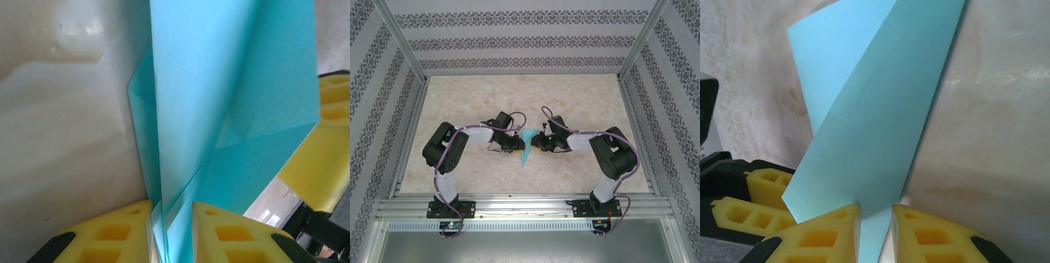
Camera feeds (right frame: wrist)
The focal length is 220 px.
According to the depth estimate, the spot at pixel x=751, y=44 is 19.4 cm from the camera.
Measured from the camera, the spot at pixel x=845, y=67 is 10.1 cm away.
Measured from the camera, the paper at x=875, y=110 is 7.7 cm away.
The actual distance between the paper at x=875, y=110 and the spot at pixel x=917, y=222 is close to 4.1 cm.
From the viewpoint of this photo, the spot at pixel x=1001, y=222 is 6.7 cm away.
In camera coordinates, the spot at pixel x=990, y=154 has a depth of 6.4 cm.
